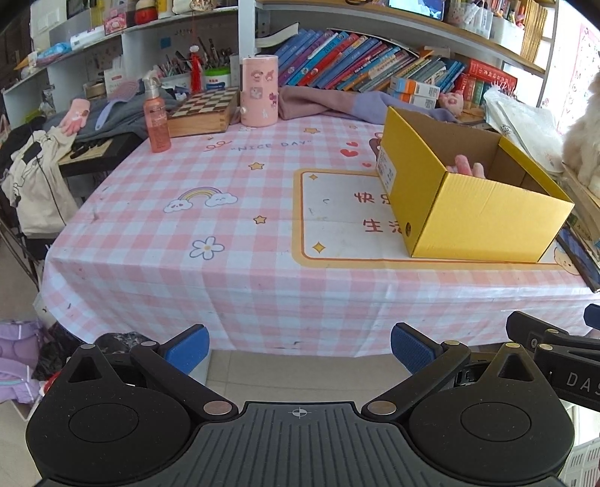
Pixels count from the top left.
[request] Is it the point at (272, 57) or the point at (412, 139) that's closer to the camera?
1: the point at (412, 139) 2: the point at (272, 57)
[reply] 1
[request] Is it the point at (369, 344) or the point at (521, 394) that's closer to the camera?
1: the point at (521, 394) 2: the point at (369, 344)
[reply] 1
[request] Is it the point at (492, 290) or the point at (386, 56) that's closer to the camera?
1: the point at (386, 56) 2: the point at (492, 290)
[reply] 2
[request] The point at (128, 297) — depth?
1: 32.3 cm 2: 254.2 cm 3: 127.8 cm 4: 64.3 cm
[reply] 1
